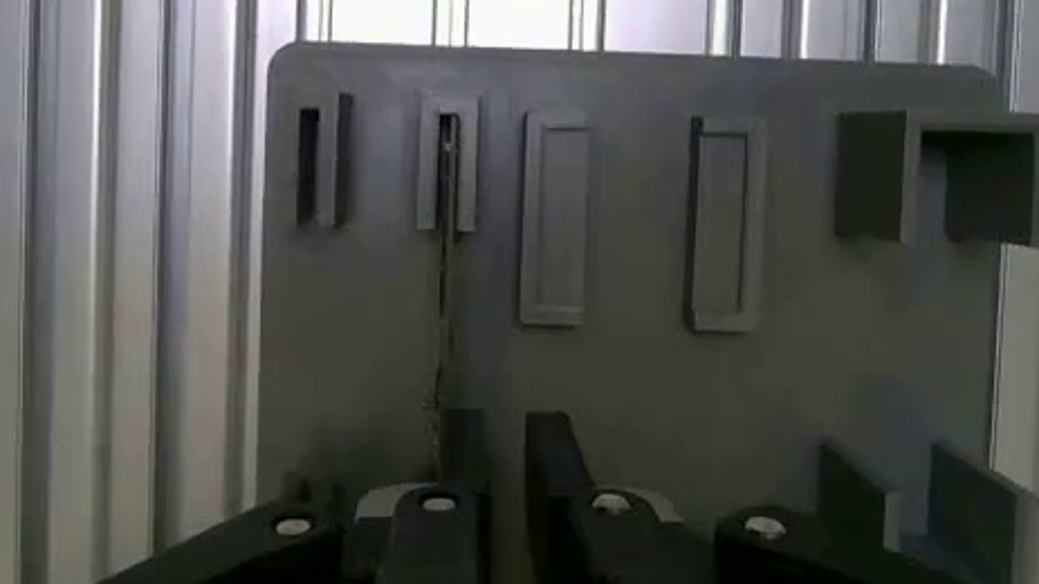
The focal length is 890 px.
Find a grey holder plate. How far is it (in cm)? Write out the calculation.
Location: (705, 369)
Endpoints: (260, 350), (994, 373)
Span in pixels = √((994 − 260)² + (373 − 350)²) = 734 px
True span ≈ 20.9 cm
Depth = focal length × true span ÷ span in pixels = 890 × 20.9 ÷ 734 = 25.3 cm
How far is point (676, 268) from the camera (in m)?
0.248
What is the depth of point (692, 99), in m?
0.248
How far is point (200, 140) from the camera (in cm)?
25.8
